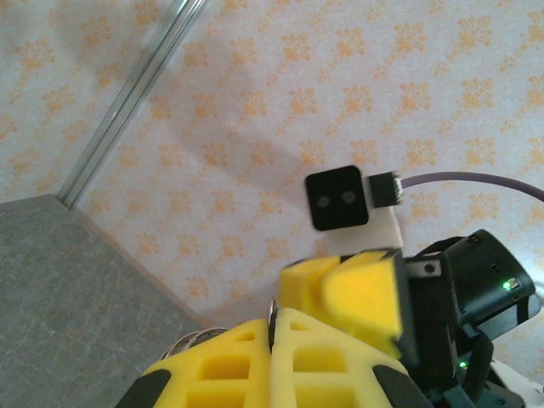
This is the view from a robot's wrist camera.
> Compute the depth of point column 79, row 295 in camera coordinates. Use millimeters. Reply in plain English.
The depth is 546 mm.
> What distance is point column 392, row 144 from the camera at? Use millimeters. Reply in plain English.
Somewhere near 583 mm.
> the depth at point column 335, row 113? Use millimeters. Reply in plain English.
The depth is 592 mm.
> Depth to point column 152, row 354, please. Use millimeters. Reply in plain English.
Maybe 551 mm.
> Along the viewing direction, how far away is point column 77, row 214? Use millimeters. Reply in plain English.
Somewhere near 723 mm.
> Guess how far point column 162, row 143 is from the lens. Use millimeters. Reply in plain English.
Maybe 668 mm.
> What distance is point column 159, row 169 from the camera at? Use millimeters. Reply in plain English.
Depth: 681 mm.
